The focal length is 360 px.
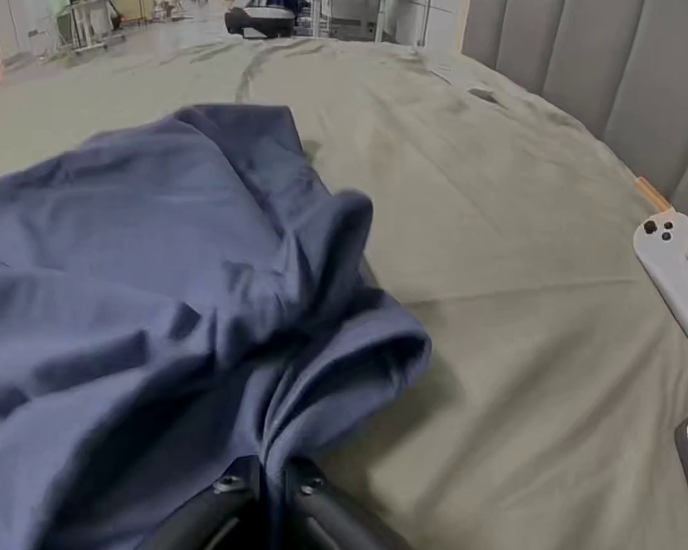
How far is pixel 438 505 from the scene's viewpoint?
4.28 inches

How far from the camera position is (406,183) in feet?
0.834

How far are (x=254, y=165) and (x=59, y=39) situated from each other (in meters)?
6.786

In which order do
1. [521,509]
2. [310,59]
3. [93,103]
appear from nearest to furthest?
[521,509] < [93,103] < [310,59]

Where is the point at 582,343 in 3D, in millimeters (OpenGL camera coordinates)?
(137, -34, -173)

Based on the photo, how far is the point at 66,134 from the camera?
0.926ft

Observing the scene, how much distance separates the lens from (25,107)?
14.81 inches

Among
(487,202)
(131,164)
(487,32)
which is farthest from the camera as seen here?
(487,32)

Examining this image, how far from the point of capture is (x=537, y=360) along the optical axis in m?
0.160

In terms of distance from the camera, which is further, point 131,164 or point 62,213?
point 131,164

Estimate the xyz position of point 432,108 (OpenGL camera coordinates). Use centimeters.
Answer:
(11.2, 19.8, -39.4)

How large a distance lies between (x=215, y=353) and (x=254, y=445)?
3.4 centimetres

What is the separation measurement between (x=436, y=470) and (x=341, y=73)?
1.641 feet

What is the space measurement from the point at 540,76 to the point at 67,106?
2.554 feet

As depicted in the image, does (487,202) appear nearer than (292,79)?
Yes

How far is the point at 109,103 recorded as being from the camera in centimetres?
34.9

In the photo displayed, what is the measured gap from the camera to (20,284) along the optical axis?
4.84 inches

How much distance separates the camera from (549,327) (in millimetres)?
177

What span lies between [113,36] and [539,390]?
667.8cm

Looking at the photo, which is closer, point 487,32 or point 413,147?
point 413,147

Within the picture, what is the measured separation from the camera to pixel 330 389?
0.378ft

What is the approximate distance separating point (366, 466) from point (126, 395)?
0.087 meters

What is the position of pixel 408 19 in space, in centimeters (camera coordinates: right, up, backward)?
(76.3, 254.3, -298.5)
